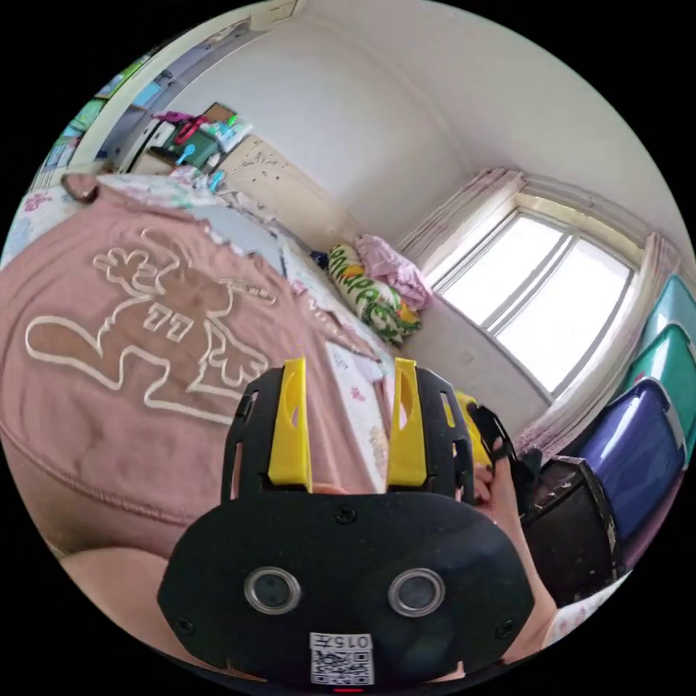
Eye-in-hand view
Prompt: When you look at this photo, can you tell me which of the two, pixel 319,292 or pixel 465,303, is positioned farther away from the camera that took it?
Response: pixel 465,303

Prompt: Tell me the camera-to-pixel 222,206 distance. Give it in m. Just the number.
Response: 1.21

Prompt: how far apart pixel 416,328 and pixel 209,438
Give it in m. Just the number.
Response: 2.23

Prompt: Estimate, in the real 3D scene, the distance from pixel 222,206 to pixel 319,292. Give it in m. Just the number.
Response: 1.16

